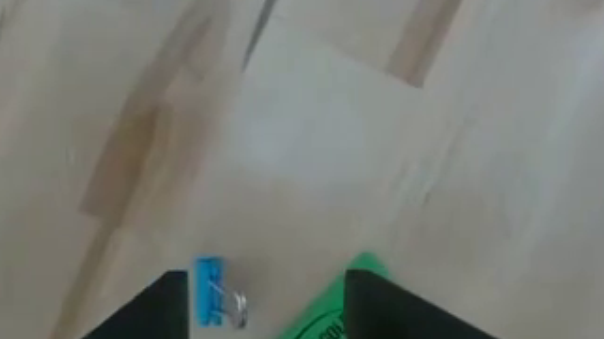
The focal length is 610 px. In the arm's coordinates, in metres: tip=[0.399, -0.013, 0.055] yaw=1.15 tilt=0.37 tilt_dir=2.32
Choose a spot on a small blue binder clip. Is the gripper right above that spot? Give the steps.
Small blue binder clip: at (218, 300)
Where the gripper would land: (232, 264)
Offset right in the image ≈ -0.004 m
Offset up in the image ≈ -0.008 m
Image right, in the arm's axes = (cos(yaw), sin(yaw)) = (cos(1.15), sin(1.15)) = (0.408, 0.913)
Image up, in the arm's axes = (-sin(yaw), cos(yaw)) = (-0.913, 0.408)
Move = offset right · image right + offset up · image up = -0.004 · (0.408, 0.913) + (-0.008) · (-0.913, 0.408) = (0.006, -0.007) m
New position = tip + move = (0.399, -0.013) + (0.006, -0.007) = (0.405, -0.020) m
Distance to move = √(0.006² + (-0.007)²) = 0.009 m
Lined up (within 0.02 m)? 0.009 < 0.02, so yes
